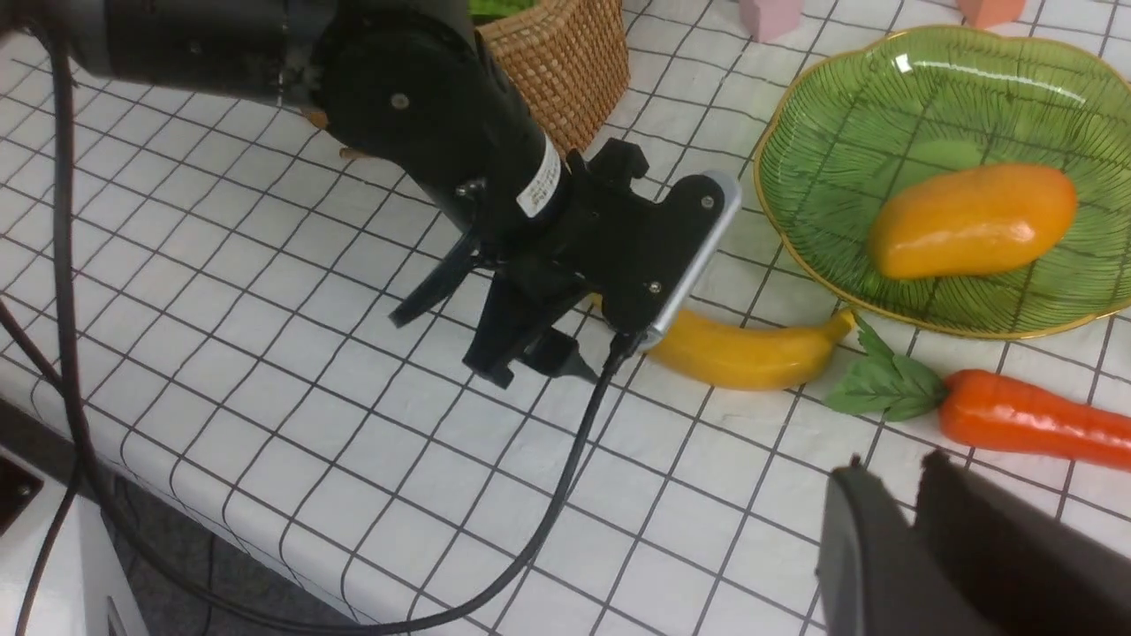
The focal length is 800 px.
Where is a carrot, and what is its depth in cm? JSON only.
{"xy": [1034, 428], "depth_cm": 41.5}
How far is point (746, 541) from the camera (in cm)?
43.8
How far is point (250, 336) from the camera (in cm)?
56.4
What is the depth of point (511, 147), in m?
0.319
